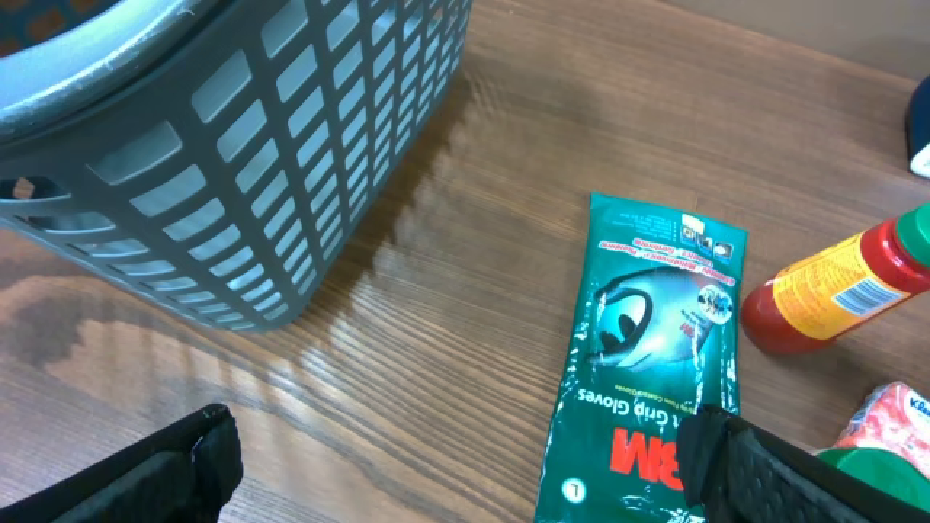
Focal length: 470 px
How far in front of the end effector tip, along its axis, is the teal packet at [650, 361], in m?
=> approx. 0.216 m
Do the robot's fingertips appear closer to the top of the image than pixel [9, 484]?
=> yes
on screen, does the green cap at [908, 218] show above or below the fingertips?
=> above
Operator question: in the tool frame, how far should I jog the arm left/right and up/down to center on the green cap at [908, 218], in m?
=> 0.256 m to the right; 0.024 m down
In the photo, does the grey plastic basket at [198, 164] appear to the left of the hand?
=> yes
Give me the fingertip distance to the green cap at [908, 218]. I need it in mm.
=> approx. 316 mm
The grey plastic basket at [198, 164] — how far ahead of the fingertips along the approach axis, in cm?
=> approx. 9.4 cm
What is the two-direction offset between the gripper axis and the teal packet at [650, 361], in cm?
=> 14.0 cm to the right; 15.1 cm down
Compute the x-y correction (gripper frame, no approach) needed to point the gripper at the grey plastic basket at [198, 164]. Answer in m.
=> 0.095 m to the left; 0.030 m up
